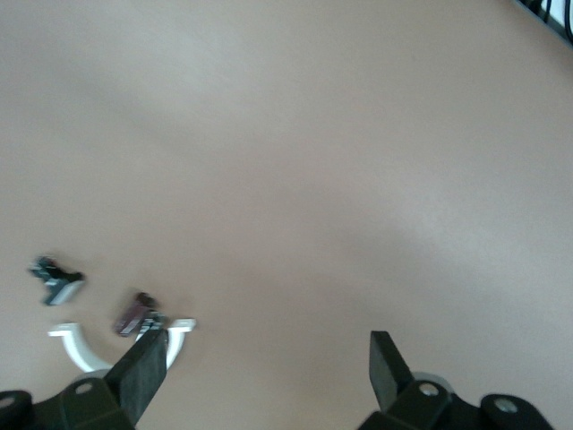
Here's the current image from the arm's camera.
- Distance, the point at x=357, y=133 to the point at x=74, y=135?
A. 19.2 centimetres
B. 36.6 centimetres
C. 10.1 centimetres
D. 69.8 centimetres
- B. 36.6 centimetres
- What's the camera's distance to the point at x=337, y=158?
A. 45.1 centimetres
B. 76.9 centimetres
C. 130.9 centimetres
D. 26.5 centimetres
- A. 45.1 centimetres
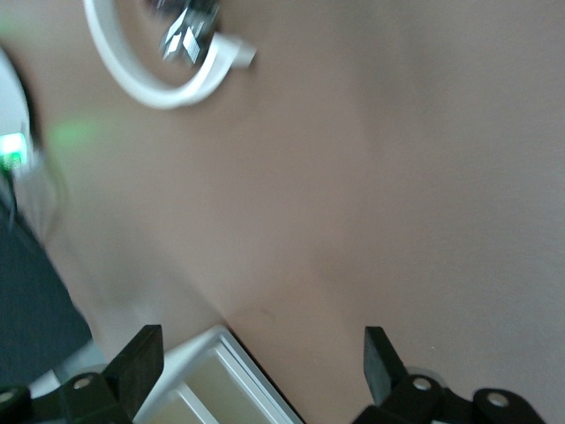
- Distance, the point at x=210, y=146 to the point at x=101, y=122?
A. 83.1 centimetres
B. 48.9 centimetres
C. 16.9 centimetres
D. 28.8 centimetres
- C. 16.9 centimetres
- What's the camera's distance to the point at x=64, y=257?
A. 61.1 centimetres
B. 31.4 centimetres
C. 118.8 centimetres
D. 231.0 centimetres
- A. 61.1 centimetres
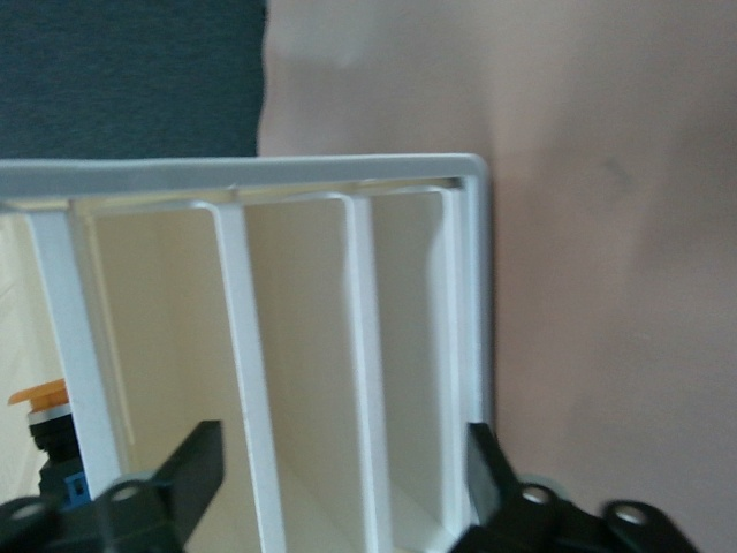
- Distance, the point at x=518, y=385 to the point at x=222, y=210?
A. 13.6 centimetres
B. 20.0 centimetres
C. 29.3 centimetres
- B. 20.0 centimetres
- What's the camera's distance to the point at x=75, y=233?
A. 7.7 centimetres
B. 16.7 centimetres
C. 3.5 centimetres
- B. 16.7 centimetres
